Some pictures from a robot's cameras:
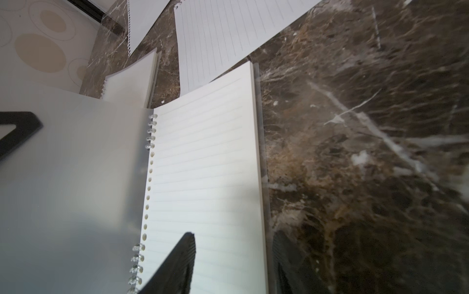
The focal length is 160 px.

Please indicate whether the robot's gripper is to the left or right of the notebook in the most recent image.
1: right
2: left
1
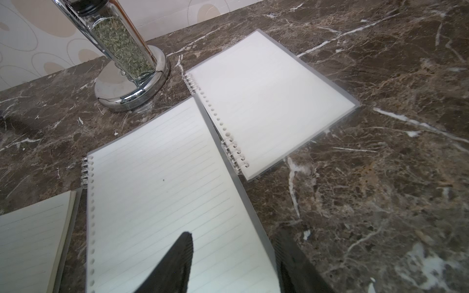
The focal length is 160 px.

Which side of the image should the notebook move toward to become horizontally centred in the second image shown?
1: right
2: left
1
